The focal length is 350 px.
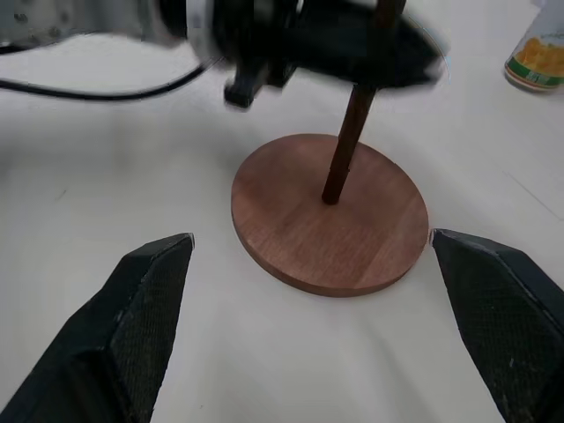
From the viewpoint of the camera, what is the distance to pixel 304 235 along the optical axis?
226 millimetres

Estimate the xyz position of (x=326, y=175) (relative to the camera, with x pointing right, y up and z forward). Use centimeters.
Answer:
(3.7, 2.6, 26.1)

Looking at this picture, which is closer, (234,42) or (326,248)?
(234,42)

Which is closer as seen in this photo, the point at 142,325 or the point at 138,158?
the point at 142,325

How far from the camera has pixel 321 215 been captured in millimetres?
238

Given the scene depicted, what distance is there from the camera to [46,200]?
0.239 metres

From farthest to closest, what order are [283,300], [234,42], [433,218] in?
[433,218] → [283,300] → [234,42]

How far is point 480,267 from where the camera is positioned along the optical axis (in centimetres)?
7.8

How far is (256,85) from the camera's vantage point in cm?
17.5

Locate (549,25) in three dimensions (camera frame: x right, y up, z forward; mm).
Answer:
(285, 194, 358)

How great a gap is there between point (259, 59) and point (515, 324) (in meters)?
0.157

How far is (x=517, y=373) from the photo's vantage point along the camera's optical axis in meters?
0.066

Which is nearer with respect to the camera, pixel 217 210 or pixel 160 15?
pixel 160 15

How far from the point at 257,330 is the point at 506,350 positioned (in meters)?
0.145

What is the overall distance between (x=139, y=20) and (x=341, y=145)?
0.441 feet

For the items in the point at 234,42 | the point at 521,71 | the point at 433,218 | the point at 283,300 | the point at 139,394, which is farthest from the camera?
the point at 521,71

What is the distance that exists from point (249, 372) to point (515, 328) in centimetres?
14.2

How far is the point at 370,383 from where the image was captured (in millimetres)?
184

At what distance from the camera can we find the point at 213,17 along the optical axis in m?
0.166

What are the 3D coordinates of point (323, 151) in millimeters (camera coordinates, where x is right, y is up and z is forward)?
(38, 47, 277)

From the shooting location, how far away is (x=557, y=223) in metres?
0.277

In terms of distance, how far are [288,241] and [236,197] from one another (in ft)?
0.160

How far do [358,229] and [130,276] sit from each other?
0.605ft
